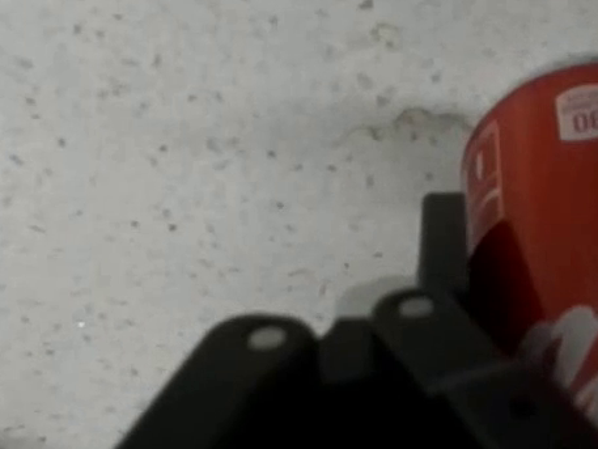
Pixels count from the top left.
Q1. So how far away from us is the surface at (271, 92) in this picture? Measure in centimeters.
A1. 19.4 cm.

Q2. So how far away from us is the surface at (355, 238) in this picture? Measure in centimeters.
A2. 22.2 cm.

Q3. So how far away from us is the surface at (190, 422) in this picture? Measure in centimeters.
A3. 10.7 cm.

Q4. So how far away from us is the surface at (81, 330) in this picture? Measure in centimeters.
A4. 26.4 cm.

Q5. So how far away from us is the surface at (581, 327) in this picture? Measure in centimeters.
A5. 13.5 cm.

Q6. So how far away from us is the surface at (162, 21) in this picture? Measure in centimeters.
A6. 18.5 cm.

